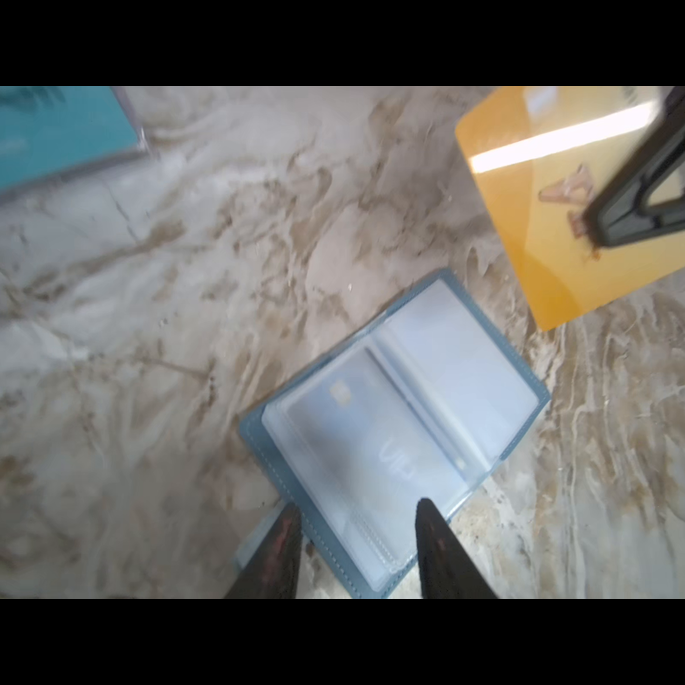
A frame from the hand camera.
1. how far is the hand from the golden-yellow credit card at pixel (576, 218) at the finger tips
12.8 cm
